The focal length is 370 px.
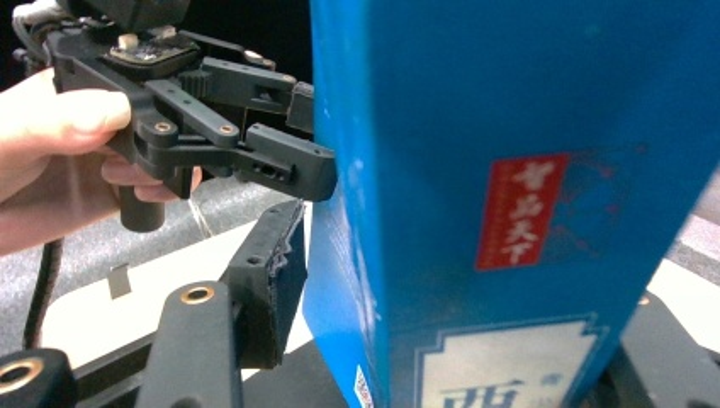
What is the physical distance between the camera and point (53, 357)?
0.178 feet

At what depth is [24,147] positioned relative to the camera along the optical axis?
0.482 ft

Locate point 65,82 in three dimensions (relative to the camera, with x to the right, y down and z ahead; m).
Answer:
(-0.117, -0.048, 0.146)

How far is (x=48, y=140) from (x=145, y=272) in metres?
0.325

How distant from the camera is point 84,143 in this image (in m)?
0.143

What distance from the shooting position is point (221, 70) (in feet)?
0.619

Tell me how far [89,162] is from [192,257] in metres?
0.265

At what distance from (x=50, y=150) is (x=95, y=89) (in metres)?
0.033

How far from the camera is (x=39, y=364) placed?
0.053 meters

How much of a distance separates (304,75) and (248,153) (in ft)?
4.271

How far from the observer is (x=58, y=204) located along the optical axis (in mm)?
196

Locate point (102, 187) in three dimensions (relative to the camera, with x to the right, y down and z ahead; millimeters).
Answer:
(-146, -9, 208)

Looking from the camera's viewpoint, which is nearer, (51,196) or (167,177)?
(167,177)

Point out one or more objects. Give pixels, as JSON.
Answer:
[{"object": "blue book", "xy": [510, 102]}]

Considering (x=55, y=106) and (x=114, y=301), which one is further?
(x=114, y=301)

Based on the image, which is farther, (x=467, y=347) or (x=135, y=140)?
(x=135, y=140)

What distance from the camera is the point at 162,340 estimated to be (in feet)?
0.193

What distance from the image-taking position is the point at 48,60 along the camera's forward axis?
155 mm
